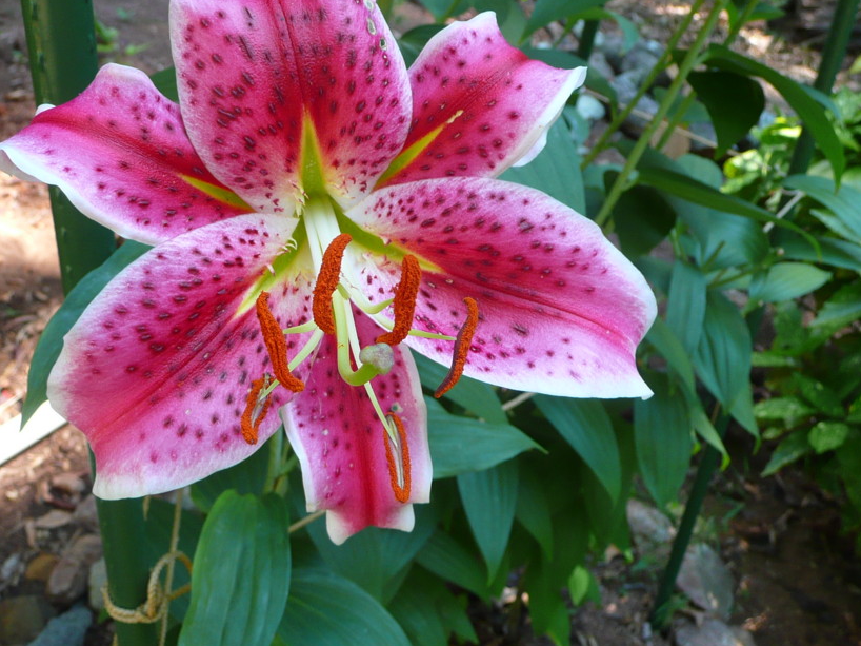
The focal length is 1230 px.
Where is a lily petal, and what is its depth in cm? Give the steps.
Pixel: (514, 285)
Edge pixels: (369, 199), (649, 391)
Size in the image = sqrt((649 - 369)^2 + (391 - 199)^2) = 340 px
True size: about 10.1 cm
Depth = focal length * true size / size in the image = 1230 * 10.1 / 340 = 36.5 cm
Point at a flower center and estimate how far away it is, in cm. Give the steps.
Pixel: (347, 340)
Edge pixels: (306, 202), (404, 502)
Size in the image = sqrt((404 - 306)^2 + (502 - 202)^2) = 316 px
True size: about 9.1 cm
Depth = focal length * true size / size in the image = 1230 * 9.1 / 316 = 35.4 cm
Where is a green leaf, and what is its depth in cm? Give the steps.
Pixel: (68, 319)
Edge pixels: (21, 416), (126, 242)
Size in the image = sqrt((126 - 21)^2 + (416 - 242)^2) = 203 px
True size: about 6.5 cm
Depth = focal length * true size / size in the image = 1230 * 6.5 / 203 = 39.4 cm
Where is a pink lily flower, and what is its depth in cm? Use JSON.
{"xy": [322, 245], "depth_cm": 38.4}
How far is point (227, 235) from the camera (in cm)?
36.4
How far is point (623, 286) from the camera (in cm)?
35.5
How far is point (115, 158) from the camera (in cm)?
34.5
